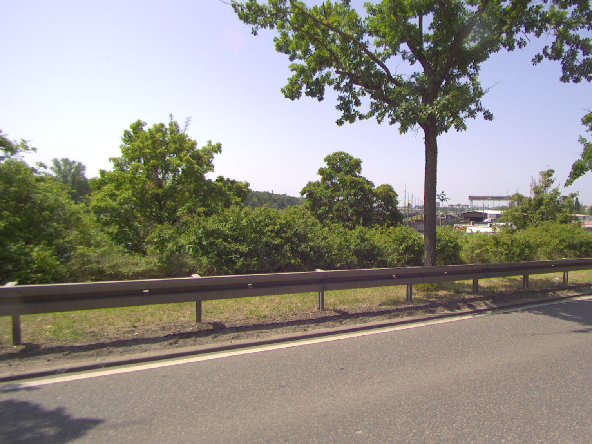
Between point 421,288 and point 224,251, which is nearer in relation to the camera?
point 421,288

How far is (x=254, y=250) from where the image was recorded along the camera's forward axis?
9.87 metres

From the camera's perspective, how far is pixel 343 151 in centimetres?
1888

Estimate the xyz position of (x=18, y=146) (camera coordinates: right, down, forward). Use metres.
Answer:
(-6.07, -1.59, 9.04)

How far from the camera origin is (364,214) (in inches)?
733

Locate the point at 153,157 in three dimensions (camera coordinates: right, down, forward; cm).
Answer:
(-389, -170, 1100)

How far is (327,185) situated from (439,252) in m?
7.03

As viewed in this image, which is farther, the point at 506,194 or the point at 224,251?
the point at 506,194

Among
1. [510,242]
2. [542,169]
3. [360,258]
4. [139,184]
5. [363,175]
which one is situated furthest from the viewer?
[542,169]

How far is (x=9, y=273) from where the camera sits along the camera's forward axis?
25.1 feet

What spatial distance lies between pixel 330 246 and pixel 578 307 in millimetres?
6114

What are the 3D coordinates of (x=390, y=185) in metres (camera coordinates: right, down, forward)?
(4.92, -1.82, 19.60)

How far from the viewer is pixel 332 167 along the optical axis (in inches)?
741

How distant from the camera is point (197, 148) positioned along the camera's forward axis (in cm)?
1257

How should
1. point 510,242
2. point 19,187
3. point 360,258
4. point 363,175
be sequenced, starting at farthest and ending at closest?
point 363,175
point 510,242
point 360,258
point 19,187

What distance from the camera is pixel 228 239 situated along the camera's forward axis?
979 centimetres

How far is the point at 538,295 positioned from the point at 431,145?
3986 mm

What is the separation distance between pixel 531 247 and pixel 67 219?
17.0m

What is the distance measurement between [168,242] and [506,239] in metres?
12.7

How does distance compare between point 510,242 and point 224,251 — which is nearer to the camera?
point 224,251

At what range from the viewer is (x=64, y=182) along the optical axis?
9955mm

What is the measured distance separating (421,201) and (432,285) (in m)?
1.80

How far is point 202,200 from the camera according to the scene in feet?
37.0
